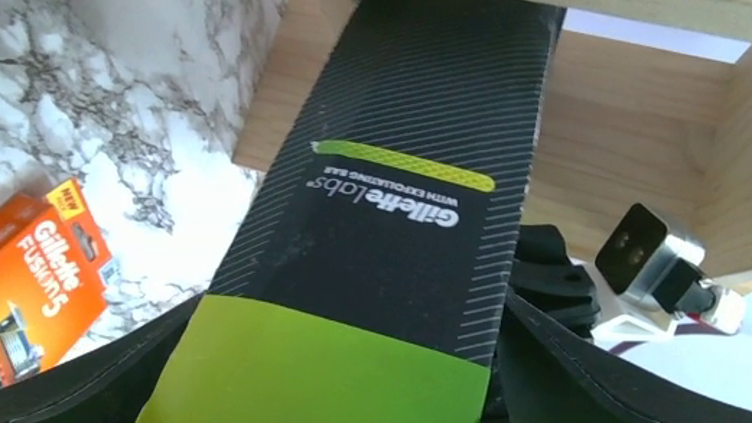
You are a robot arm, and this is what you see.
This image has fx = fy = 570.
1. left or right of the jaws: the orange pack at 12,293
left
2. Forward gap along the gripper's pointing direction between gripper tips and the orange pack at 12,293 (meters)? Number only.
0.095
